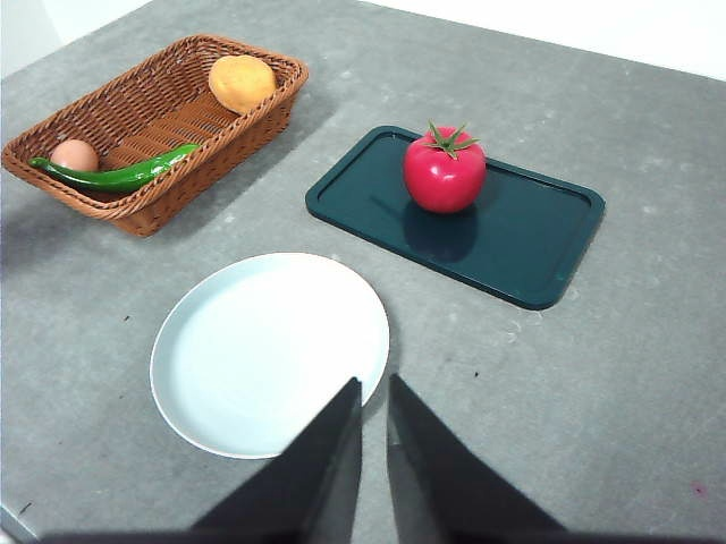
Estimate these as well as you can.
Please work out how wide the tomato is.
7.6 cm.
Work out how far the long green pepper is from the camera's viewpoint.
51.1 cm.
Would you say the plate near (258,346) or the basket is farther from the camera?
The basket.
